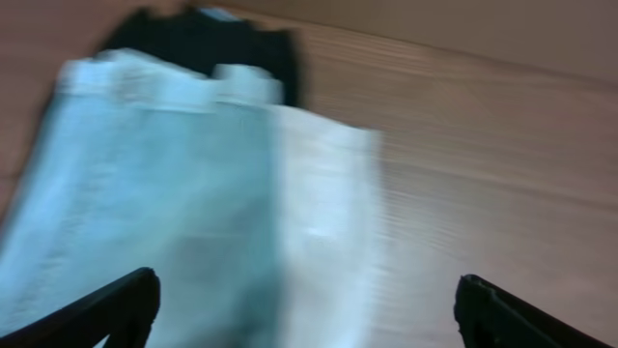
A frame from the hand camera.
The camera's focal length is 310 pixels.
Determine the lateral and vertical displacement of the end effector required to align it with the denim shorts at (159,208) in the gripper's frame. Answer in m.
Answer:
left 0.132 m, down 0.076 m
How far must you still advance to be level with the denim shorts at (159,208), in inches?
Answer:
6.5 in
